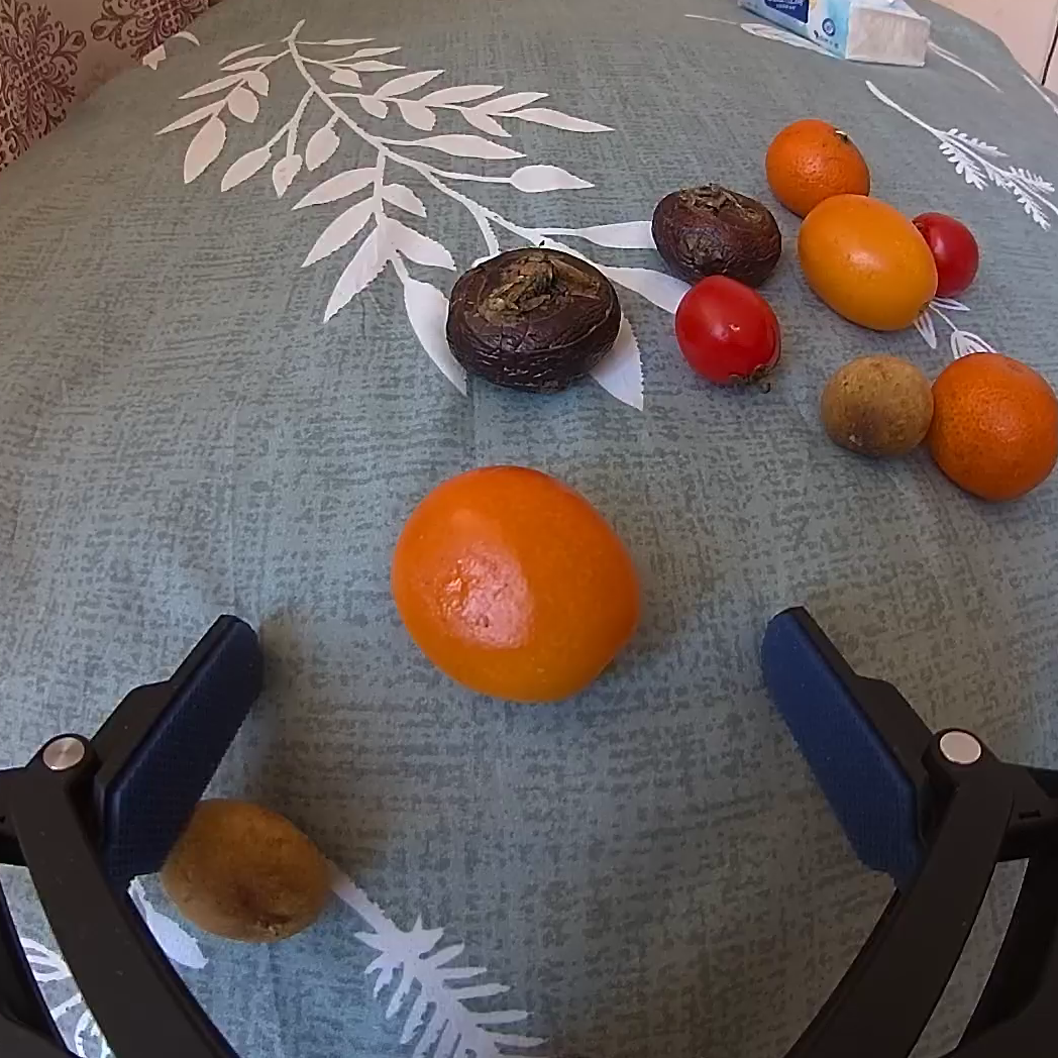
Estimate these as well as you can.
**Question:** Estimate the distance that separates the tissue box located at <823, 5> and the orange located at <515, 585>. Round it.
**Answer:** 42 centimetres

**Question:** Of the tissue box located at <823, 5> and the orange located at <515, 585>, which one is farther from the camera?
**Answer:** The tissue box

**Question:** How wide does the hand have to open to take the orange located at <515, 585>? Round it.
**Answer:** 4 centimetres

